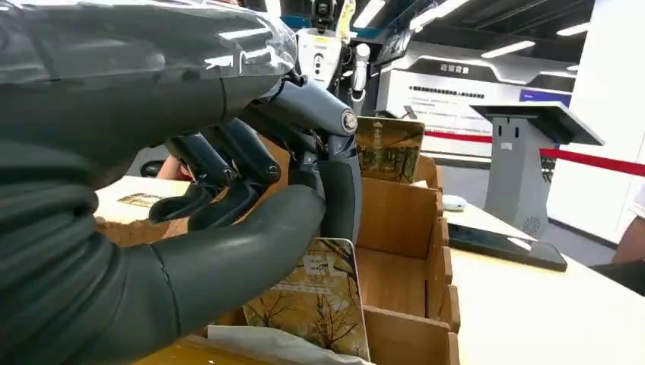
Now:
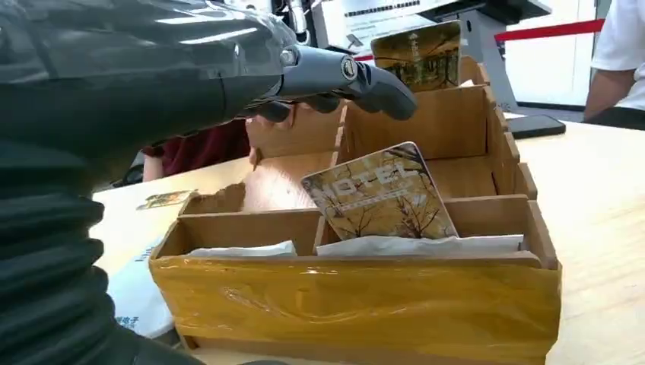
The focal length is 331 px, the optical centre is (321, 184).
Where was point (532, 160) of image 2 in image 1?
[512, 289]
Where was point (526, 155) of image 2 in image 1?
[509, 281]
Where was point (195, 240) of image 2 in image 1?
hidden
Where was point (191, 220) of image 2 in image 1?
hidden
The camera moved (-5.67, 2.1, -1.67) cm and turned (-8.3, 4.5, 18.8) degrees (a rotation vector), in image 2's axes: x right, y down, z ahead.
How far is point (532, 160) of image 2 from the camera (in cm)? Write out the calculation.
Match in image 1: (512, 289)
Lens distortion: small
Corrected for the turn = (512, 289) rotated by (8.3, -4.5, -18.8) degrees = (490, 178)
Disparity in x = 490 − 532 = -42 px
Pixels from centre = 490 − 321 = 169 px
Depth = (focal length × move right − pixels from centre × move ahead) ÷ disparity = (331 × (-5.67) − 169 × (-1.67)) ÷ (-42) = (-1876.77 − (-282.23)) ÷ (-42) = -1594.54 ÷ (-42) = 38.0 cm
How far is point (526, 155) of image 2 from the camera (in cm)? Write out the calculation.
Match in image 1: (509, 281)
Lens distortion: small
Corrected for the turn = (509, 281) rotated by (8.3, -4.5, -18.8) degrees = (486, 172)
Disparity in x = 486 − 526 = -40 px
Pixels from centre = 486 − 321 = 165 px
Depth = (focal length × move right − pixels from centre × move ahead) ÷ disparity = (331 × (-5.67) − 165 × (-1.67)) ÷ (-40) = (-1876.77 − (-275.55)) ÷ (-40) = -1601.22 ÷ (-40) = 40.0 cm
